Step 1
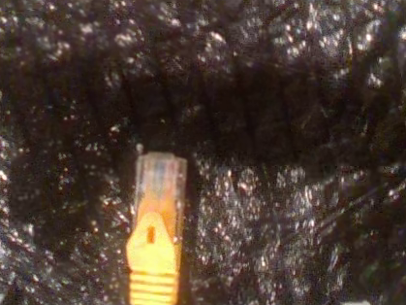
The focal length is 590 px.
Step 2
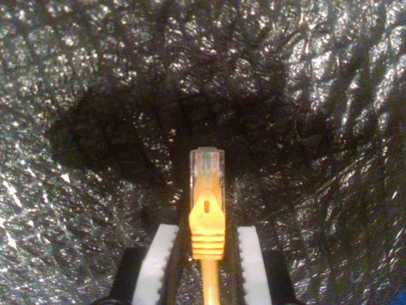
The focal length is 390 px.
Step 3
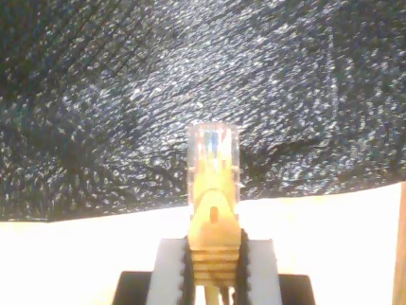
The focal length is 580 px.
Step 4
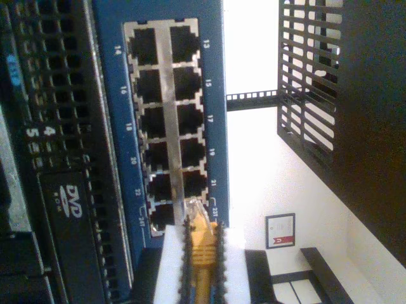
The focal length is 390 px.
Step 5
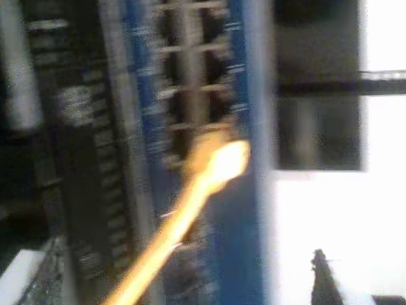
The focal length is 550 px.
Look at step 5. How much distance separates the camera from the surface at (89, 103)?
19.3 centimeters.
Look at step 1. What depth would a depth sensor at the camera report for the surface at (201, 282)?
16.2 centimeters.
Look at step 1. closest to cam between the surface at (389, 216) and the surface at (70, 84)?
The surface at (70, 84).
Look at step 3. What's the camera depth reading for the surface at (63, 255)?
44.1 centimeters.
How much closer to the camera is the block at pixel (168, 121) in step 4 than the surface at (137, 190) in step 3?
26.8 centimeters.
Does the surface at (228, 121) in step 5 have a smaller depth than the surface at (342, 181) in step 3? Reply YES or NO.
YES.
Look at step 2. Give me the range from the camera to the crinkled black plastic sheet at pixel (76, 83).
11.8 centimeters.
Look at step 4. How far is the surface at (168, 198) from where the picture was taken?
16.8 centimeters.
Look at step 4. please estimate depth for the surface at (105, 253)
16.1 centimeters.
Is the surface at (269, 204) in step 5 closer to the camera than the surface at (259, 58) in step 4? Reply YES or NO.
YES.
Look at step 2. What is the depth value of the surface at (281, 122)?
13.3 centimeters.
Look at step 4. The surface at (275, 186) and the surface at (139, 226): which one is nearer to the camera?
The surface at (139, 226).
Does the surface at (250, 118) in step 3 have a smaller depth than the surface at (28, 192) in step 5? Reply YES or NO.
NO.
